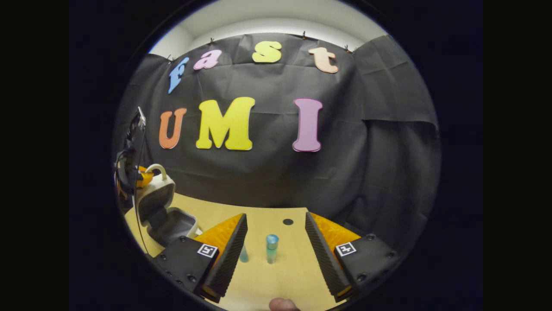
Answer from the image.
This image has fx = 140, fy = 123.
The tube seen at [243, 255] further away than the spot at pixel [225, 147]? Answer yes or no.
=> No.
